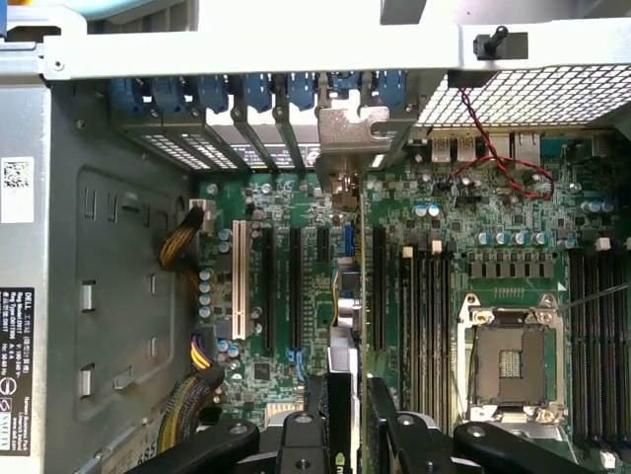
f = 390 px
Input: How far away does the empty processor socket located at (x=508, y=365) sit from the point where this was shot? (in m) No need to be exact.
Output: 0.28 meters
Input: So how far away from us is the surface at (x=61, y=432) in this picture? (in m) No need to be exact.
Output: 0.16 meters
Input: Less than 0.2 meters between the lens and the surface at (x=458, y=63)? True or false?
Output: True
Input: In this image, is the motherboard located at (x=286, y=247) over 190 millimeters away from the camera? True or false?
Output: True
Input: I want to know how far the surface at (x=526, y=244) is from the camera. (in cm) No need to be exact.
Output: 28 centimeters
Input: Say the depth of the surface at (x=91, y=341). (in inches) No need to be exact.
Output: 7 inches
